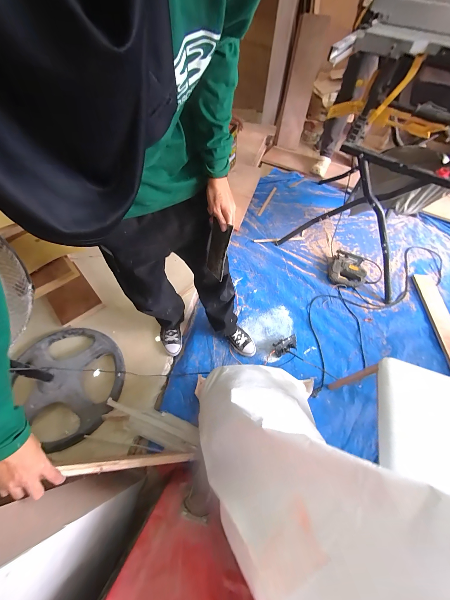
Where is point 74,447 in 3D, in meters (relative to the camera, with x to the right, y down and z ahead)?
(-0.543, 0.534, 0.819)

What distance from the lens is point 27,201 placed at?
0.530 ft

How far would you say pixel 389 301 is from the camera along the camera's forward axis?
1258mm

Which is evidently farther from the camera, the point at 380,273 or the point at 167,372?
the point at 380,273

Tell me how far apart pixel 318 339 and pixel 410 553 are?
827 mm

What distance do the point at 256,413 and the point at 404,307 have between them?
1.169 meters

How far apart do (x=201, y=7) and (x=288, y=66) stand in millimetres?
2227

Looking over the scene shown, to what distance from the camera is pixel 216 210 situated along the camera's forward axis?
538mm

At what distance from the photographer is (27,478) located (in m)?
0.383

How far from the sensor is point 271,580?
0.381 meters

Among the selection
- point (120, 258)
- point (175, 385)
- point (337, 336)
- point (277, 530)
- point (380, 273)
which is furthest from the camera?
point (380, 273)

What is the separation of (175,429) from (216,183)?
87.5 centimetres

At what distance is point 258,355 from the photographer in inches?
41.61

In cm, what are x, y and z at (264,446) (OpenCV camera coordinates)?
(9.1, 34.2, 52.7)

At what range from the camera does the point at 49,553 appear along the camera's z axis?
0.342 m

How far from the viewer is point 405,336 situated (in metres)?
1.183

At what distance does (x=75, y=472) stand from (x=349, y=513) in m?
0.532

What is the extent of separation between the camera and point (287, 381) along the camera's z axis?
84.8cm

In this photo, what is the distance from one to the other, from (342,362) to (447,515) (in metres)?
0.764

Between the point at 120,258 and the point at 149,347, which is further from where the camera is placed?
the point at 149,347

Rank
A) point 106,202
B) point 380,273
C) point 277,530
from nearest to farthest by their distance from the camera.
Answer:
point 106,202 → point 277,530 → point 380,273

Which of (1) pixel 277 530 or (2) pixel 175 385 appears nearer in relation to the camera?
(1) pixel 277 530

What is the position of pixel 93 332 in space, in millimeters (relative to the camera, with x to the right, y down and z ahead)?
(-624, 154, 1073)
